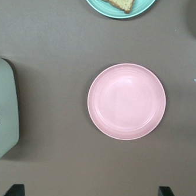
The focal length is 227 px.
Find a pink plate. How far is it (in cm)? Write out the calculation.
Pixel: (126, 101)
Endpoints: (87, 101), (165, 101)
Size in the image = 165 - 87 = 78 px
Actual size: about 20.1 cm
Distance from the camera = focal length * actual size / size in the image = 227 * 20.1 / 78 = 58.5 cm
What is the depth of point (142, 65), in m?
0.576
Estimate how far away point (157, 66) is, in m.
0.575
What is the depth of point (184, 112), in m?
0.598
